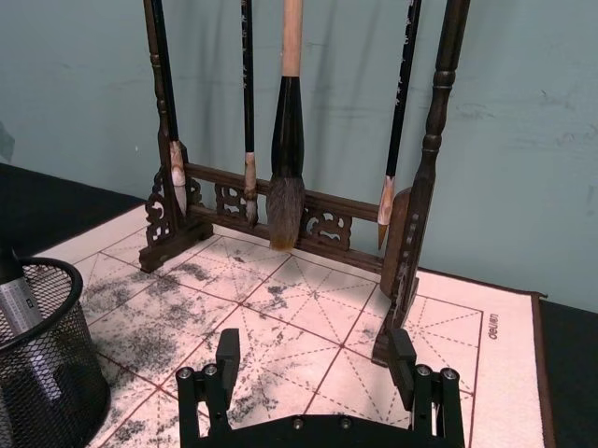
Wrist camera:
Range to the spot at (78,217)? It's roughly 48.7 cm from the lens.
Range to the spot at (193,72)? It's roughly 43.6 cm from the lens.
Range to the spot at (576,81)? It's roughly 29.0 cm from the lens.
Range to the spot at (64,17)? It's roughly 48.8 cm from the lens.
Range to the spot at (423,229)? It's roughly 26.7 cm from the lens.
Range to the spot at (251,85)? It's roughly 28.2 cm from the lens.
